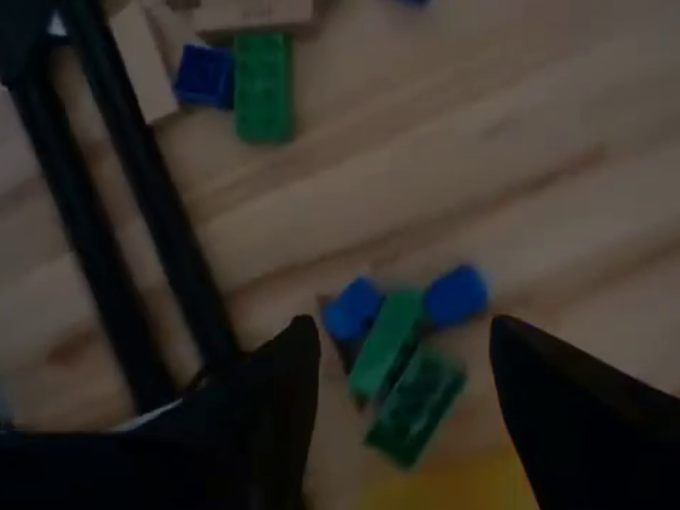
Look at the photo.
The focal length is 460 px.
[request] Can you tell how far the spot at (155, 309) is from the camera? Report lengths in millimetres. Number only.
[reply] 312
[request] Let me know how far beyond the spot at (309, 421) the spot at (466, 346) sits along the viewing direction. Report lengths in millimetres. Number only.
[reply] 171
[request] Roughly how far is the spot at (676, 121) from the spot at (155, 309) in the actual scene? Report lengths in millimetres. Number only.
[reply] 344
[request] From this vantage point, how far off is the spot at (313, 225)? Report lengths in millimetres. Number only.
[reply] 299
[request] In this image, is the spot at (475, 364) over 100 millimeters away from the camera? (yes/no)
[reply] yes
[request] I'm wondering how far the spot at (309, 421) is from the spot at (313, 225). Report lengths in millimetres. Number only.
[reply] 211
